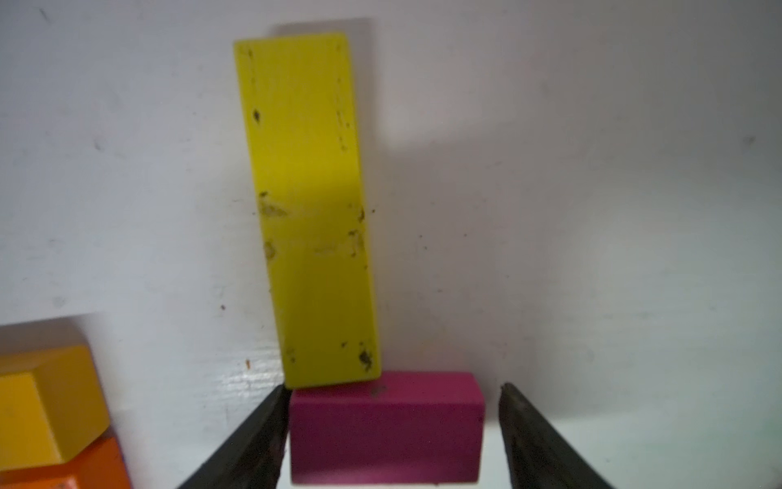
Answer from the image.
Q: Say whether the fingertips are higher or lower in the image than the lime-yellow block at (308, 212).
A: lower
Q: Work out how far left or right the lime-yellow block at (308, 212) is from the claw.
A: left by 2.2 centimeters
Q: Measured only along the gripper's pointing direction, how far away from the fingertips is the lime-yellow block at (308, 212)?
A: 0.6 centimeters
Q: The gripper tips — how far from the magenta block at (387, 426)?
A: 1.9 centimeters
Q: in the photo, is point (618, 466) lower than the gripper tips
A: yes
